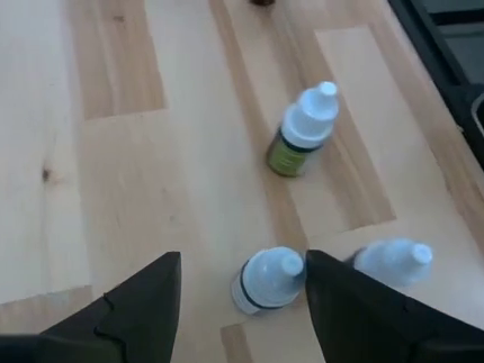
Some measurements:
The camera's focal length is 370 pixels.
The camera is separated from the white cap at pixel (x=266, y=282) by 4.4 inches.
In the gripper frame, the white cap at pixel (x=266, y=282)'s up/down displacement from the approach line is 0.2 inches down.
